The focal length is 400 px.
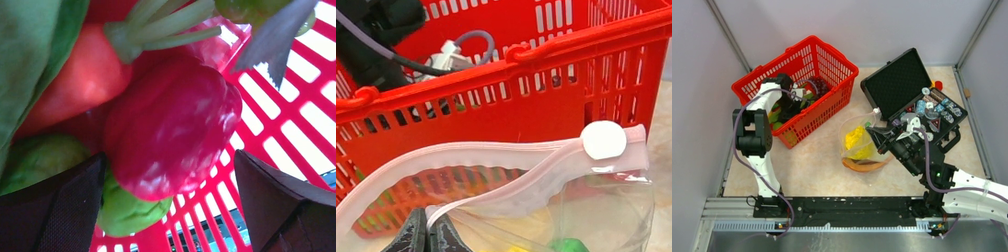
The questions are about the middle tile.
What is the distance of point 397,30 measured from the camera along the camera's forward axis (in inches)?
18.69

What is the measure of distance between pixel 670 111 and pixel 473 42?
1.045ft

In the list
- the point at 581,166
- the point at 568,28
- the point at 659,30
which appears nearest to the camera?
the point at 581,166

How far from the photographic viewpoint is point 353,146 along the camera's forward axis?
1.356 ft

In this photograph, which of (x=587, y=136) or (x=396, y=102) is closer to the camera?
(x=587, y=136)

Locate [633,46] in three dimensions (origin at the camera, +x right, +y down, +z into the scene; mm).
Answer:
(109, -68, 373)

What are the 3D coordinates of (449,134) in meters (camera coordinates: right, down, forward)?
(-0.058, 0.009, 0.420)

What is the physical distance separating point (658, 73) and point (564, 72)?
94 mm

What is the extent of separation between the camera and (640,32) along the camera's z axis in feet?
1.194

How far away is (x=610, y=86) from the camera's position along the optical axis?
411 mm

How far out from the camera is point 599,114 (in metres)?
0.440

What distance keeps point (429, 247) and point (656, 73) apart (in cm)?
35.6

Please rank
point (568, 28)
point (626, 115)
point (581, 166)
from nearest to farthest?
point (581, 166) < point (626, 115) < point (568, 28)

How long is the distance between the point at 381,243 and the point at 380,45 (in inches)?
10.66

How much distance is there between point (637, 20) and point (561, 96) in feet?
0.306

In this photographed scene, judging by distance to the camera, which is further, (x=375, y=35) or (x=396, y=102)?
(x=375, y=35)

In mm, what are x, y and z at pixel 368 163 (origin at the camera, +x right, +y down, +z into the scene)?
(-153, 42, 432)

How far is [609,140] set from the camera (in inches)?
6.47

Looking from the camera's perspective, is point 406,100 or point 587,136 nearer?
point 587,136

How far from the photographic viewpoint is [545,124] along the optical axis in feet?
1.416

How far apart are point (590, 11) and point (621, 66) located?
0.251 metres

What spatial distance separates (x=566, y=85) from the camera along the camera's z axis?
404 mm

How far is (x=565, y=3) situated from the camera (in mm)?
653
